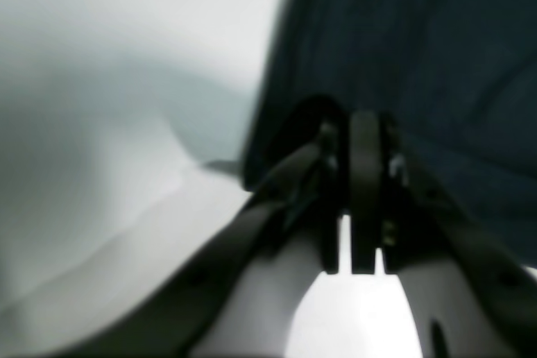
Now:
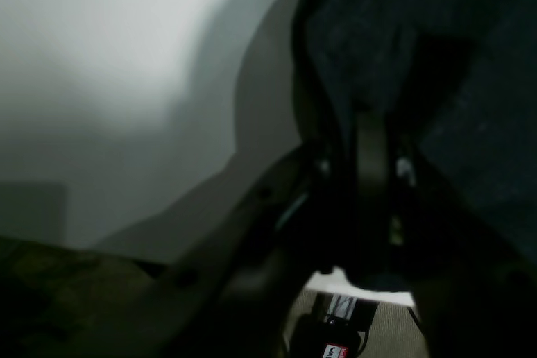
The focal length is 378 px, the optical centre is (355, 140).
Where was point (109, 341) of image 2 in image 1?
on the gripper
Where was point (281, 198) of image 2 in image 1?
on the gripper
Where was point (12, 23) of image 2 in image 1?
out of view
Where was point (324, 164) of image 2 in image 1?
on the gripper
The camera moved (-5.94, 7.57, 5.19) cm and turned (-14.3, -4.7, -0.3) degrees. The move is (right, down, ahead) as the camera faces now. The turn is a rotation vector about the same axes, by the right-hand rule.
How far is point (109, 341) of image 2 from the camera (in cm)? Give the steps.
In image 1: it moves with the camera, so can't triangulate
Depth by eye ~ 5.1 cm
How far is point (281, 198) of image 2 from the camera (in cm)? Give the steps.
In image 1: it moves with the camera, so can't triangulate
Depth by eye ~ 8.1 cm
